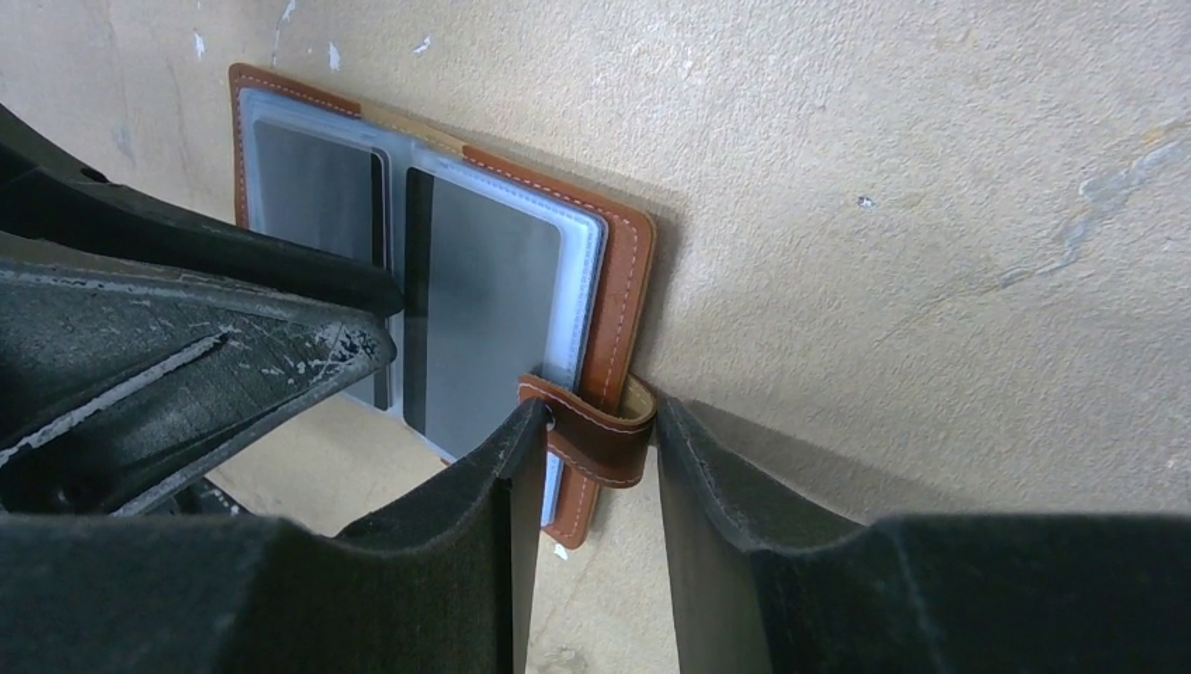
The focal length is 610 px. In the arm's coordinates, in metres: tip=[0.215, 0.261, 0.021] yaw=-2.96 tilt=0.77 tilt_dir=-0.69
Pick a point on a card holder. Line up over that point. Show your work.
Card holder: at (597, 438)
Spot straight below the gripper: (600, 409)
Offset right in the picture ~ 0.000 m
Offset up in the picture ~ -0.008 m
Picture right, in the arm's axes = (cos(yaw), sin(yaw)) = (cos(-2.96), sin(-2.96)) = (-0.984, -0.181)
Picture up, in the arm's axes = (-sin(yaw), cos(yaw)) = (0.181, -0.984)
Move = offset right * picture right + offset up * picture up = 0.000 * (-0.984, -0.181) + (-0.008) * (0.181, -0.984) = (-0.001, 0.008) m
Target = tip + move = (0.215, 0.261) + (-0.001, 0.008) = (0.214, 0.269) m
Length of the move = sqrt((-0.001)**2 + 0.008**2) = 0.008 m
Lined up already (within 0.02 m)? 0.008 < 0.02, so yes
